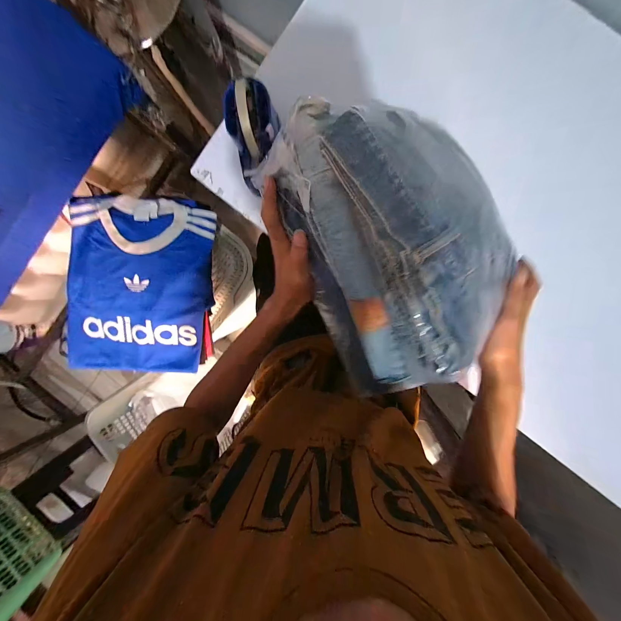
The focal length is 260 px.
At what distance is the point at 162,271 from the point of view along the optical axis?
0.533 metres

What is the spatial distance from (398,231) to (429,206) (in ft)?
0.153

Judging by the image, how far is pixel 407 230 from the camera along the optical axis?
0.771ft

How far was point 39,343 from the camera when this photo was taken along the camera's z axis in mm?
1210

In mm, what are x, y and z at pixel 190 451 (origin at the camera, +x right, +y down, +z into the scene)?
(-133, 156, 289)

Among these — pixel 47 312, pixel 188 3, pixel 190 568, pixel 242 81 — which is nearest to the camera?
pixel 190 568

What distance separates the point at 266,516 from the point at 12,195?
0.658m

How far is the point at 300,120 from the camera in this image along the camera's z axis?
8.95 inches

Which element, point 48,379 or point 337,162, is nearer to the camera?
point 337,162

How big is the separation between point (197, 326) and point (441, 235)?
0.493 meters

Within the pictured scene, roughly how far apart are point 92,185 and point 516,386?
1.516m

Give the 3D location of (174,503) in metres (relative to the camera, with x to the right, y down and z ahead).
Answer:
(-0.120, 0.171, 0.231)

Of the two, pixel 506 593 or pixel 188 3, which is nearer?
pixel 506 593

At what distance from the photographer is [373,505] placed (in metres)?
0.224

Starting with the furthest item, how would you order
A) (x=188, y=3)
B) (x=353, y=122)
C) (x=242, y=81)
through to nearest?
(x=188, y=3) → (x=242, y=81) → (x=353, y=122)

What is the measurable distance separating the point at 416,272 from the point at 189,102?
0.932 metres

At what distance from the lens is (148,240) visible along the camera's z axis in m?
0.525

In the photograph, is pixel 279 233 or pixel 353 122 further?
pixel 279 233

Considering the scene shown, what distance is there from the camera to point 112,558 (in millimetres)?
181

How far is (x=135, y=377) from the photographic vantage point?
3.397 feet

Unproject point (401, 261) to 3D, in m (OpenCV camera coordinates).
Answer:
(0.082, -0.044, 0.236)

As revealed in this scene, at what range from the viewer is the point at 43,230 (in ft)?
1.645

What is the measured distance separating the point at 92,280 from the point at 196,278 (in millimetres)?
216
